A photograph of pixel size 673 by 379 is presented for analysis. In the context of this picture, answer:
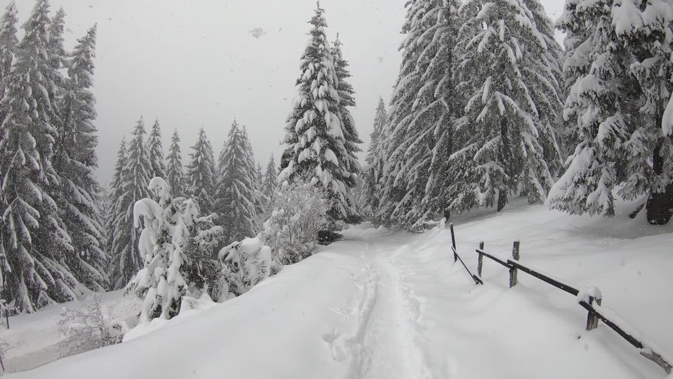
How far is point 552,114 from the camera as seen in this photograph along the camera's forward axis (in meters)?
15.3

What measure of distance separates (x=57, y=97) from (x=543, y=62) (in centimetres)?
2749

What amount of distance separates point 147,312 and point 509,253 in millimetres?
9641

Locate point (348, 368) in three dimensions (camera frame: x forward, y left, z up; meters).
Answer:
(4.64, -0.18, -2.69)

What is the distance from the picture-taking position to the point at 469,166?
52.4 feet

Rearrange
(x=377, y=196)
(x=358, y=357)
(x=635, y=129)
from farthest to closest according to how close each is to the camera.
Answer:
(x=377, y=196) > (x=635, y=129) > (x=358, y=357)

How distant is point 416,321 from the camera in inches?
257

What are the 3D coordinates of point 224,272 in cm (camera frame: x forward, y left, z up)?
(923, 336, -248)

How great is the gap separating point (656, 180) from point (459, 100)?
1149 cm

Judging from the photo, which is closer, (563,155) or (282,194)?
(282,194)

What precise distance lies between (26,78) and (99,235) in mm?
9098

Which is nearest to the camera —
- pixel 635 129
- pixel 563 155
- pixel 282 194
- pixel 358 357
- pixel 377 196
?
pixel 358 357

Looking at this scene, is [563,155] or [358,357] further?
[563,155]

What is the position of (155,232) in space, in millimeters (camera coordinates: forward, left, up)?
(7766, 4556, -1078)

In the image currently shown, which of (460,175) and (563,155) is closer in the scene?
(460,175)

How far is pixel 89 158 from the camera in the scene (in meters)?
19.5

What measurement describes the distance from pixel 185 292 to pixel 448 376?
249 inches

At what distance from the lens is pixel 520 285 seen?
262 inches

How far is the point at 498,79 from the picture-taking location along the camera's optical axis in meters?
15.2

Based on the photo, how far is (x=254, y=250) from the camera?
9.61 meters

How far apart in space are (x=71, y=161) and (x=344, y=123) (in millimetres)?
16862

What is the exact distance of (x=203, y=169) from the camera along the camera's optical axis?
29734 millimetres

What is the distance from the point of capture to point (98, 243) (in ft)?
62.6
